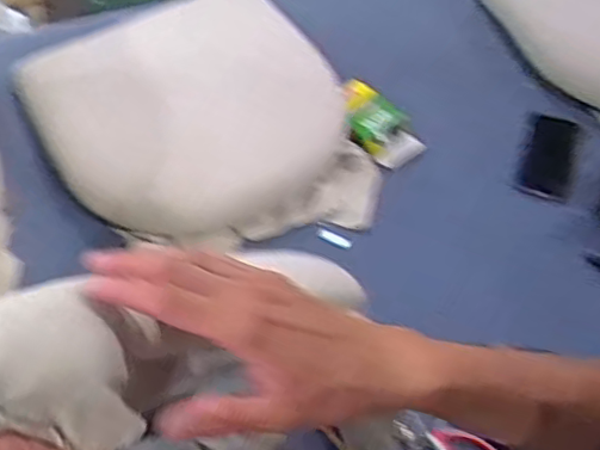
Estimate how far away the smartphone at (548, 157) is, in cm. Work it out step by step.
Edge pixels: (558, 117), (541, 198)
Actual span across the line of sight ≈ 12.1 cm
Apparent span = √((558 - 541)² + (198 - 117)²) = 83 px
Focal length ≈ 670 px
Distance = focal length × actual span / apparent span = 670 × 12.1 / 83 = 97.7 cm
